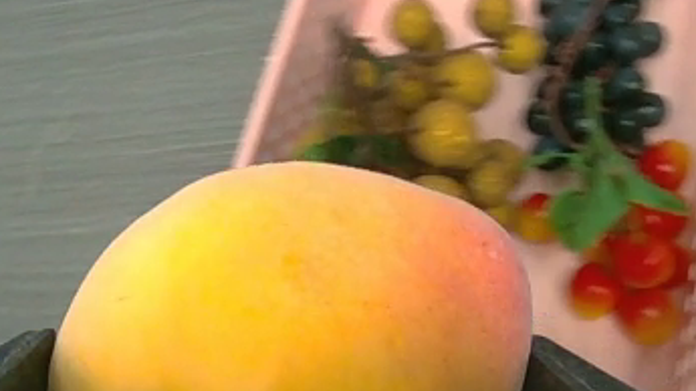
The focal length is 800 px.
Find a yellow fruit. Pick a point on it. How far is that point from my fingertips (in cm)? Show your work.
Where the fingertips would meet: pixel (282, 352), depth ≈ 14.9 cm
Yellow fruit: pixel (462, 75), depth ≈ 32.7 cm
Ahead = object depth − fingertip depth = 32.7 − 14.9 = 17.8 cm
Right of the fingertips ≈ 7.2 cm
Down from the fingertips ≈ -9.3 cm
Straight-line distance = √(ahead² + right² + down²) = √(17.8² + 7.2² + (-9.3)²) = 21.3 cm
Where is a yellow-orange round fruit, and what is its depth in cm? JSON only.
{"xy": [293, 349], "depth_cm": 11.0}
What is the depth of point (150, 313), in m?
0.12
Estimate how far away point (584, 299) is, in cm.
36.2
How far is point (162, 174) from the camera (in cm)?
46.4
